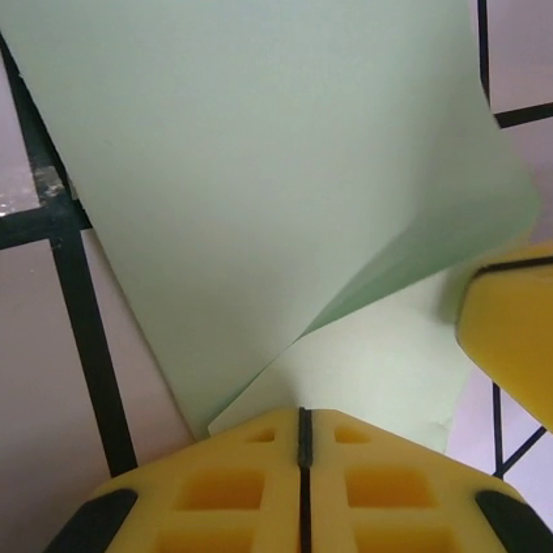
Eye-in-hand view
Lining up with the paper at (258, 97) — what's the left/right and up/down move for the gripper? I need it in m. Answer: left: 0.008 / up: 0.057
